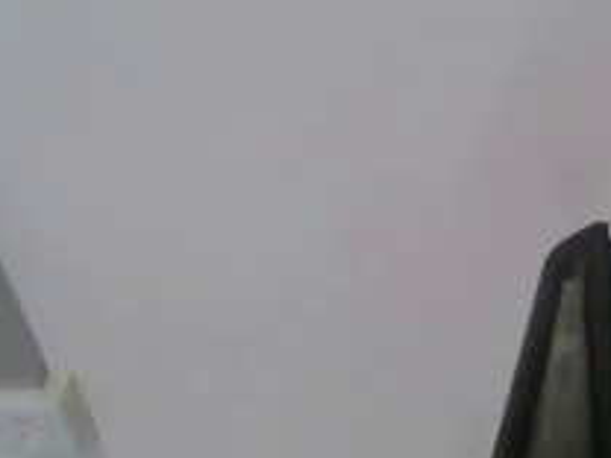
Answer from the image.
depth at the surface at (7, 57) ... 76.0 centimetres
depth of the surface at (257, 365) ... 91.6 centimetres
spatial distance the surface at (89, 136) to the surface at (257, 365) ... 26.0 centimetres
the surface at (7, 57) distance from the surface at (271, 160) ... 19.5 centimetres
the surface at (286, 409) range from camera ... 95.1 centimetres
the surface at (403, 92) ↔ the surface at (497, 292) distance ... 20.7 centimetres
